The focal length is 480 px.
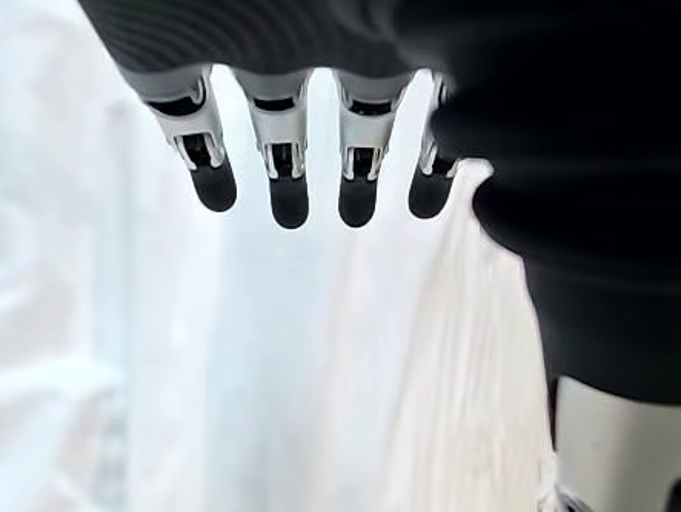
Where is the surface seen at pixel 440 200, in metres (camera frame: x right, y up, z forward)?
(0.037, 0.020, 0.183)

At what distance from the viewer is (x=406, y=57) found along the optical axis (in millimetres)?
74

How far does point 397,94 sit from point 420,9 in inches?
3.00

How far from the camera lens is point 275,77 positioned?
0.123 m

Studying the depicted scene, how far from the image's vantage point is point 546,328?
0.070 m

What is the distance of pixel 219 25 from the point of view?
3.16 inches

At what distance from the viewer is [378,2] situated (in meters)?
0.062

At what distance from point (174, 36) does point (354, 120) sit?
6.9cm

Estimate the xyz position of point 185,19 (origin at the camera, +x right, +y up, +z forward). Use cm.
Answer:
(-2.4, 3.6, 8.0)

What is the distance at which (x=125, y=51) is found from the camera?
93mm

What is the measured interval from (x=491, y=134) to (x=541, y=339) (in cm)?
3.3

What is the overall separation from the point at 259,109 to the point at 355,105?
0.094 feet

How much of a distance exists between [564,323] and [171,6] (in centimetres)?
7.4

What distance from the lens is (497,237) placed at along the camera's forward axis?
68mm

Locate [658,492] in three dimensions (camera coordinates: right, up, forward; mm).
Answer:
(49, -36, 68)

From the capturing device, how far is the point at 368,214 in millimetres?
191

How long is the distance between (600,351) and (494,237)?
0.070ft

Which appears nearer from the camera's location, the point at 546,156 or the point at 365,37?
the point at 546,156

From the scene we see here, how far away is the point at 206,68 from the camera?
0.115 meters
